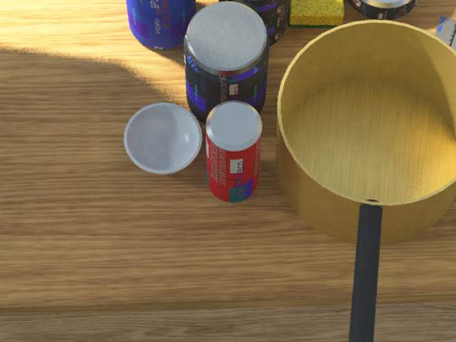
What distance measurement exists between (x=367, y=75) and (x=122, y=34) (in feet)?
0.88

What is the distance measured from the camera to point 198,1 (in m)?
1.40

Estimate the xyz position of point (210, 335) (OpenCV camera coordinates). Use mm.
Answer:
(-30, 281, 2153)

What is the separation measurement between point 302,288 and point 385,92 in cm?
23.8

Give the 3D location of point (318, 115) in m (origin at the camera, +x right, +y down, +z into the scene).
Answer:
(0.096, -0.059, 1.336)

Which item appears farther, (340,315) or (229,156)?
(340,315)

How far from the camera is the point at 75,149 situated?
1323 mm

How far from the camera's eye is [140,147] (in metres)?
1.32

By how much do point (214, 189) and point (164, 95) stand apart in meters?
0.13

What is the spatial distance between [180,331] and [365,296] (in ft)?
3.50

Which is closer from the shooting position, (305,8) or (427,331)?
(305,8)

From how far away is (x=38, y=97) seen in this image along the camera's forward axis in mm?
1347

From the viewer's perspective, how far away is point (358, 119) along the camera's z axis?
1.33 meters

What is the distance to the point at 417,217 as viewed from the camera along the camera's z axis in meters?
1.23

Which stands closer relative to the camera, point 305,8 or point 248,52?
point 248,52

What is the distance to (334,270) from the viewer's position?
4.166 ft

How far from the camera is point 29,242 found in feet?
4.20

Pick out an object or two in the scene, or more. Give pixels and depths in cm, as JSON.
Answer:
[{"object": "bowl", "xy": [162, 138], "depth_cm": 132.4}, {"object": "jar", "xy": [225, 58], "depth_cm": 121.9}]
